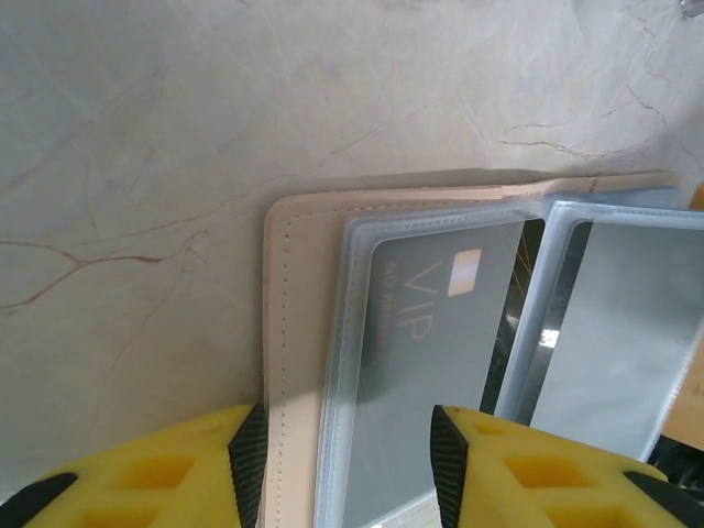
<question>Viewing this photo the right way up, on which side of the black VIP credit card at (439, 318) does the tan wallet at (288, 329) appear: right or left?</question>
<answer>left</answer>
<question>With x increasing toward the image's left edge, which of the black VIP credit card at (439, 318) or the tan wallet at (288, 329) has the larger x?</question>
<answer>the tan wallet</answer>
